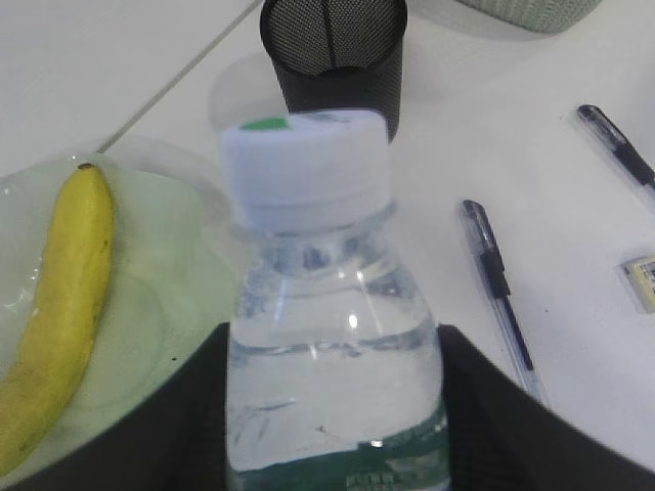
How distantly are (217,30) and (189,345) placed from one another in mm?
256

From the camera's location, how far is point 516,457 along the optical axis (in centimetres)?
6.9

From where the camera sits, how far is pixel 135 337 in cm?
33.7

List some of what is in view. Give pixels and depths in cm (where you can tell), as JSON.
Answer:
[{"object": "plate", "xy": [154, 317], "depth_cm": 34.0}, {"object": "bottle", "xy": [333, 339]}, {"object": "banana", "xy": [60, 307], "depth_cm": 31.1}]

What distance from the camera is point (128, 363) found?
0.333m

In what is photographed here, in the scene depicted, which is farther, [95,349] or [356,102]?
[95,349]

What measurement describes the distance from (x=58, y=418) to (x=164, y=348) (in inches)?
3.00

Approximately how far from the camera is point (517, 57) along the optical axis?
0.382 m

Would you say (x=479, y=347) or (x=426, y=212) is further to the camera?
(x=426, y=212)

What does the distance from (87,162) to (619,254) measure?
34.7 centimetres

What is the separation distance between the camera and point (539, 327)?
31.8 cm

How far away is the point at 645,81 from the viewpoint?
365 mm

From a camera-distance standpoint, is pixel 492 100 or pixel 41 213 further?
pixel 492 100

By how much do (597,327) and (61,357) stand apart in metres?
0.330

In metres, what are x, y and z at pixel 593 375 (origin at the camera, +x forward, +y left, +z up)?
(0.306, -0.160, -0.089)

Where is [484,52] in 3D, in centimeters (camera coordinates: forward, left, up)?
(38.6, -11.9, 13.4)

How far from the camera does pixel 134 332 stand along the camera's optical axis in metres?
0.338

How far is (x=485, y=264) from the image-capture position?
0.328 meters
